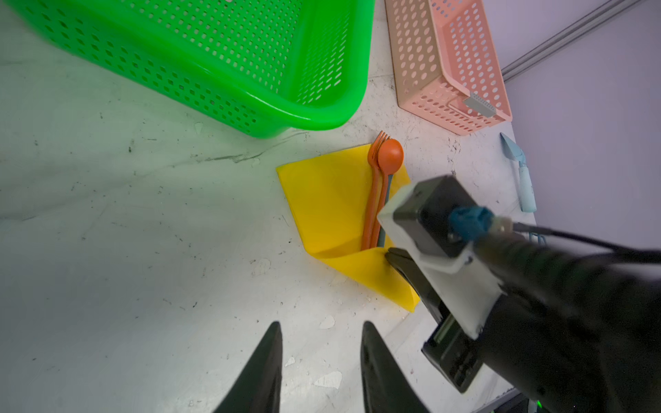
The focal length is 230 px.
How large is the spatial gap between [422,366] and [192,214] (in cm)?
29.8

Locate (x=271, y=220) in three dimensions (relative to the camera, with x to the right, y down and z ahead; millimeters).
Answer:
(-51, 15, 222)

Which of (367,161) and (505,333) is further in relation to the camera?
(367,161)

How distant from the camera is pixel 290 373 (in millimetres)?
200

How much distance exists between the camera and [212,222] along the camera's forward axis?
195mm

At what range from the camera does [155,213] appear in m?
0.176

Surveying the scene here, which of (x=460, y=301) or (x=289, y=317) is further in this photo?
(x=289, y=317)

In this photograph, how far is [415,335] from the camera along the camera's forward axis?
0.283 meters

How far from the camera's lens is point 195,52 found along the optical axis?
0.123 meters

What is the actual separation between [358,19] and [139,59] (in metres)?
0.183

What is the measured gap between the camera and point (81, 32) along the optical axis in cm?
14.5

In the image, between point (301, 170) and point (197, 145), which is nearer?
point (197, 145)

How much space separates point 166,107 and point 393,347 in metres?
0.317

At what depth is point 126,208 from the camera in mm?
167

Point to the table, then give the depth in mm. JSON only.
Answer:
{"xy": [143, 250], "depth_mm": 167}

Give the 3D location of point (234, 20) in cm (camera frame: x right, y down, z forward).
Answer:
(-9.5, -18.2, 24.7)

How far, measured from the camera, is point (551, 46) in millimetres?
631

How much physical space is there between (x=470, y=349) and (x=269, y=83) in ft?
0.928
